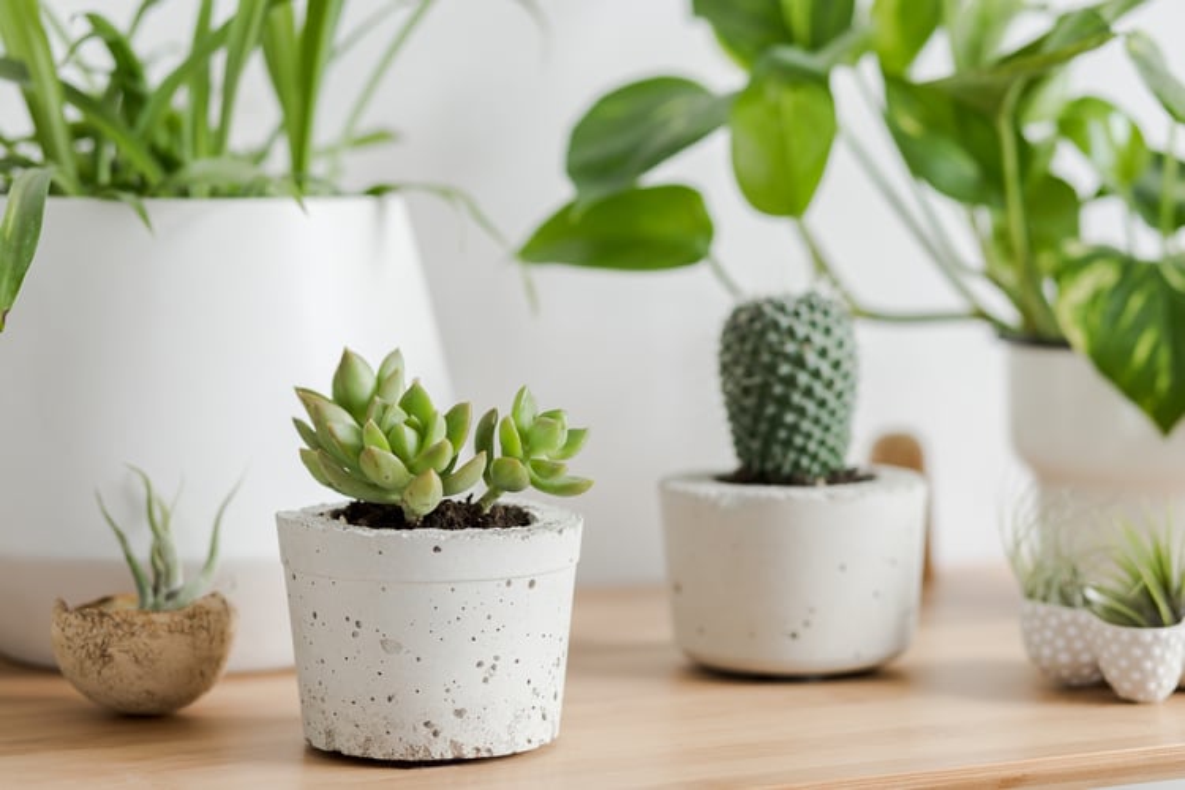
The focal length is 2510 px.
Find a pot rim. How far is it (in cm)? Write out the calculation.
Location: (435, 534)
Endpoints: (277, 515), (580, 522)
Apparent span = √((580 − 277)² + (522 − 515)²) = 303 px
True span ≈ 9.7 cm
Depth = focal length × true span / apparent span = 2510 × 9.7 / 303 = 80.4 cm
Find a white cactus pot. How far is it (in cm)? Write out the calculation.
Location: (428, 634)
Endpoints: (293, 631), (568, 634)
Apparent span = √((568 − 293)² + (634 − 631)²) = 275 px
True span ≈ 8.6 cm
Depth = focal length × true span / apparent span = 2510 × 8.6 / 275 = 78.5 cm
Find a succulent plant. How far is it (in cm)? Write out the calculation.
Location: (425, 441)
Endpoints: (296, 422), (590, 482)
Apparent span = √((590 − 296)² + (482 − 422)²) = 300 px
True span ≈ 9.3 cm
Depth = focal length × true span / apparent span = 2510 × 9.3 / 300 = 77.8 cm
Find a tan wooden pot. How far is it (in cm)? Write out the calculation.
Location: (142, 651)
Endpoints: (54, 653), (229, 650)
Apparent span = √((229 − 54)² + (653 − 650)²) = 175 px
True span ≈ 5.7 cm
Depth = focal length × true span / apparent span = 2510 × 5.7 / 175 = 81.8 cm
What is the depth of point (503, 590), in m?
0.783
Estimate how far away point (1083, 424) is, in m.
0.991
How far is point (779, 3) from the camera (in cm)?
98.6
